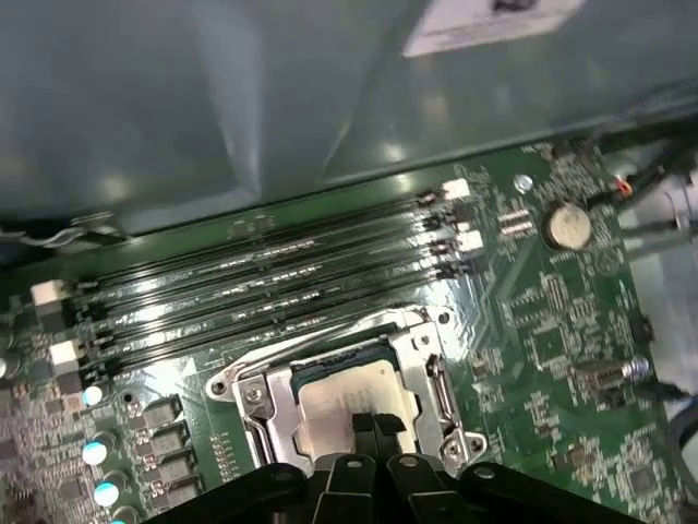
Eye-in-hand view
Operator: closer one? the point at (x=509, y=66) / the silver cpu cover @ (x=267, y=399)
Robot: The point at (x=509, y=66).
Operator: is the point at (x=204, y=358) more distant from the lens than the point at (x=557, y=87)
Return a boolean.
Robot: True
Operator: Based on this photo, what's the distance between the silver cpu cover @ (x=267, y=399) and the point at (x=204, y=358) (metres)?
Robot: Roughly 0.028 m.
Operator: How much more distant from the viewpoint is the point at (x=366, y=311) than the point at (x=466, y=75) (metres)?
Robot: Roughly 0.082 m.
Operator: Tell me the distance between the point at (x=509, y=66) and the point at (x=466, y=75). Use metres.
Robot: Roughly 0.010 m.
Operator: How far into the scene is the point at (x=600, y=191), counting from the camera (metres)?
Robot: Roughly 0.189 m.
